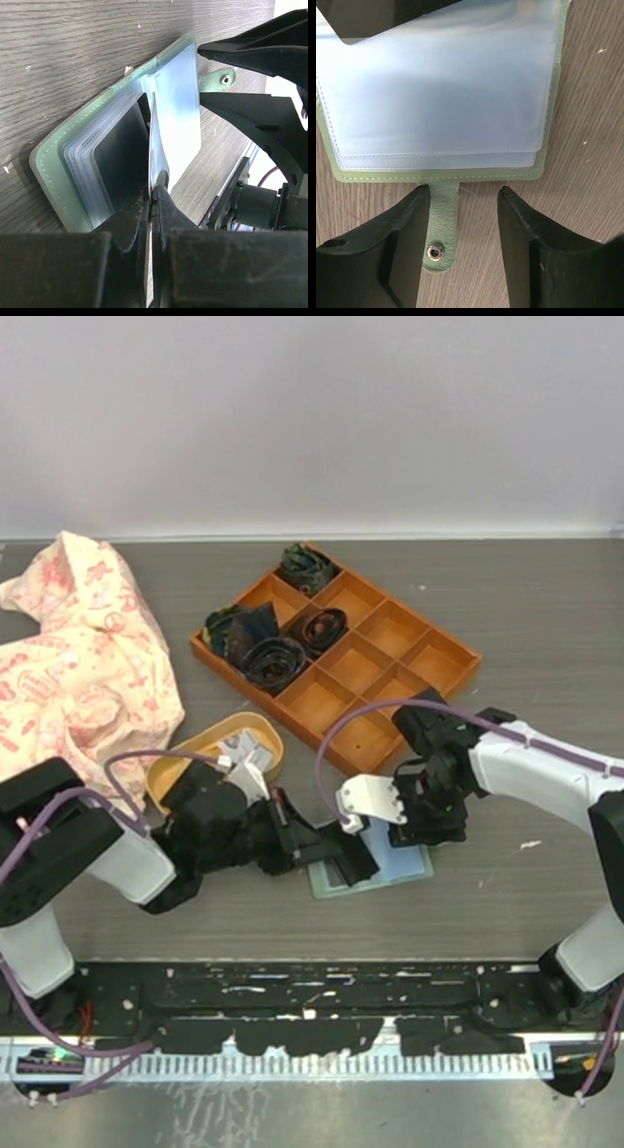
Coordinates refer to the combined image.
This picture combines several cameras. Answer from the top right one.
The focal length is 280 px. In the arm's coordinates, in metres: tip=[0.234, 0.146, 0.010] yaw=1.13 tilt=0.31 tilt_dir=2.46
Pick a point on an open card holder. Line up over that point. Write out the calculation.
Open card holder: pixel (391, 176)
Going straight down, the gripper lands at: (461, 191)
Error right in the picture: about -0.034 m
Error up in the picture: about 0.014 m
Picture right, in the arm's axes = (cos(yaw), sin(yaw)) = (cos(1.13), sin(1.13)) = (0.427, 0.904)
Picture up, in the arm's axes = (-sin(yaw), cos(yaw)) = (-0.904, 0.427)
Move = error right * picture right + error up * picture up = -0.034 * (0.427, 0.904) + 0.014 * (-0.904, 0.427) = (-0.027, -0.025) m
Target = tip + move = (0.234, 0.146) + (-0.027, -0.025) = (0.207, 0.121) m
Distance to move = sqrt((-0.027)^2 + (-0.025)^2) = 0.037 m
Already lined up (within 0.02 m)? 0.037 >= 0.02, so no
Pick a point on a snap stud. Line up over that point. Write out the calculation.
Snap stud: pixel (436, 251)
Going straight down, the gripper lands at: (461, 191)
Error right in the picture: about -0.015 m
Error up in the picture: about -0.032 m
Picture right, in the arm's axes = (cos(yaw), sin(yaw)) = (cos(1.13), sin(1.13)) = (0.427, 0.904)
Picture up, in the arm's axes = (-sin(yaw), cos(yaw)) = (-0.904, 0.427)
Move = error right * picture right + error up * picture up = -0.015 * (0.427, 0.904) + (-0.032) * (-0.904, 0.427) = (0.023, -0.027) m
Target = tip + move = (0.234, 0.146) + (0.023, -0.027) = (0.257, 0.119) m
Distance to move = sqrt(0.023^2 + (-0.027)^2) = 0.035 m
Already lined up (within 0.02 m)? 0.035 >= 0.02, so no
